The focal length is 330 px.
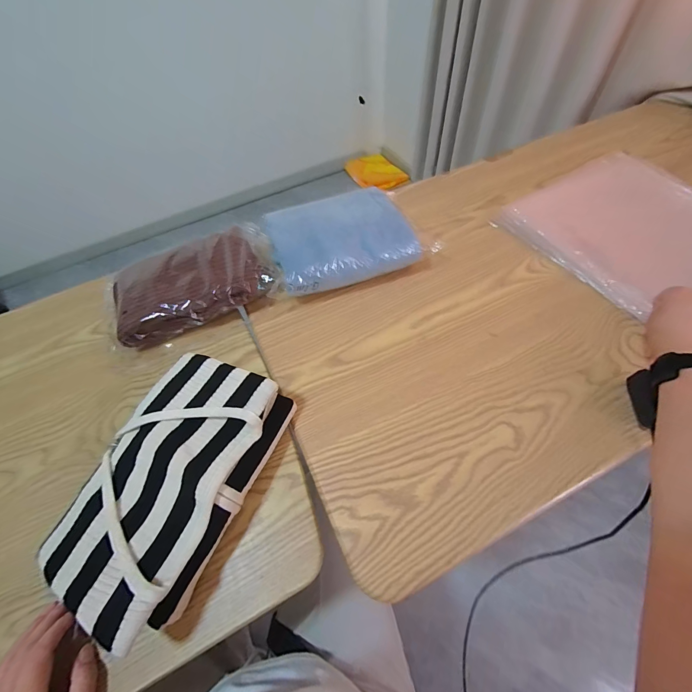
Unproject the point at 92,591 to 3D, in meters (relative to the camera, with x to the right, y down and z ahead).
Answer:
(-0.225, 0.218, 0.293)

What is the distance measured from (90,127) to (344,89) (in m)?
1.244

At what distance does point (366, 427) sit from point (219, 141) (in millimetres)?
1817

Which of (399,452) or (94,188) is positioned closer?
(399,452)

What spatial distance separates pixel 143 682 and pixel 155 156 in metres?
1.799

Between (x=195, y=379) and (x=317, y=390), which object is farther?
(x=317, y=390)

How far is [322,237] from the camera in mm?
503

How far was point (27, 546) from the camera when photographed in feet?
1.245

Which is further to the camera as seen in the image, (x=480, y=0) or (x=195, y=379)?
(x=480, y=0)

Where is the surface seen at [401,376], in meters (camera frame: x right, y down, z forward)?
(0.076, 0.042, 0.452)

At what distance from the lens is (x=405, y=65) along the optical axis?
177.8cm

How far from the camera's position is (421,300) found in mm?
518

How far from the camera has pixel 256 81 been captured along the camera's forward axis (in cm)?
156.9

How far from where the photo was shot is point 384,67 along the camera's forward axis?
1769 mm

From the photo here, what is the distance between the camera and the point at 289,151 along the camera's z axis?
188.4 centimetres

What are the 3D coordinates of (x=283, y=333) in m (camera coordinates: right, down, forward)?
(-0.095, -0.019, 0.506)

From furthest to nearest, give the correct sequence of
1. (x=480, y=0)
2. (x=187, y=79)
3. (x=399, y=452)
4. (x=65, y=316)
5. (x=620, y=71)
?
(x=187, y=79) > (x=480, y=0) > (x=620, y=71) > (x=65, y=316) > (x=399, y=452)

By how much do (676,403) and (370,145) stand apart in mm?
2160

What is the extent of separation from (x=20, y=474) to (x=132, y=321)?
23.0cm

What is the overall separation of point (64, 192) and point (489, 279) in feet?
5.297

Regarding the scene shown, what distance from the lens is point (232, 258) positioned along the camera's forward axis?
0.518 meters

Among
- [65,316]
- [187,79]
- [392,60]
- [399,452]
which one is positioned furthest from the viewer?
[392,60]

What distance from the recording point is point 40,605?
34.5cm
